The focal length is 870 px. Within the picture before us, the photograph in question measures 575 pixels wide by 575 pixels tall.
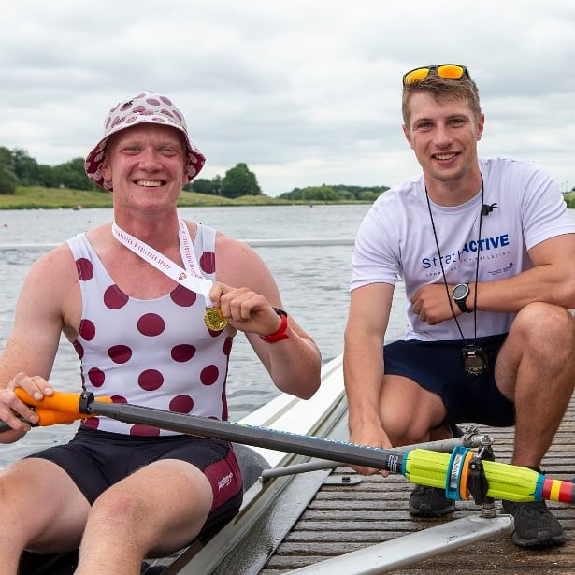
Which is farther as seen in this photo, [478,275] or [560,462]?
[560,462]

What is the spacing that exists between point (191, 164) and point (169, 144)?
0.61 ft

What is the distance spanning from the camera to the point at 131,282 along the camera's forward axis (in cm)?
292

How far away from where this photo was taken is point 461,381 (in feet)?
11.0

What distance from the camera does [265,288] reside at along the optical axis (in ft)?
9.87

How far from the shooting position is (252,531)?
3.11 metres

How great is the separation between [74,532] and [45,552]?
0.35 feet

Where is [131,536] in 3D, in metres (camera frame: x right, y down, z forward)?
(-0.39, 0.63, 2.20)

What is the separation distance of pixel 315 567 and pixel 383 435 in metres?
0.63

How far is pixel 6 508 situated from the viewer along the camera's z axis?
2.35 m

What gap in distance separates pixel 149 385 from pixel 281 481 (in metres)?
1.05

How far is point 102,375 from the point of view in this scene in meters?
2.93

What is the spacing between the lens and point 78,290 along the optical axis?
2887 mm

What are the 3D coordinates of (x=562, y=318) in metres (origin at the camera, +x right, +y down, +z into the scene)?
(0.96, 0.11, 3.02)

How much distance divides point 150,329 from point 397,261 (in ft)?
3.55

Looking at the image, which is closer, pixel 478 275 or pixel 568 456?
pixel 478 275

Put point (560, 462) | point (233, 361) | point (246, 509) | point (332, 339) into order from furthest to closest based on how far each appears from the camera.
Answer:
point (332, 339) → point (233, 361) → point (560, 462) → point (246, 509)

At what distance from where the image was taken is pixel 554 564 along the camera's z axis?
268cm

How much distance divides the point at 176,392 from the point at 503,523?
1118 mm

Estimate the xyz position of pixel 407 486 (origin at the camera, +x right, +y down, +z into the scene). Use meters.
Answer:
(0.51, 0.85, 3.71)

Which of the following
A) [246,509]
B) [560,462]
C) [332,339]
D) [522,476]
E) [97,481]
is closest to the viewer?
[522,476]

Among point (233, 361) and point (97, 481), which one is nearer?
point (97, 481)

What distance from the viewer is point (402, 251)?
11.2 feet
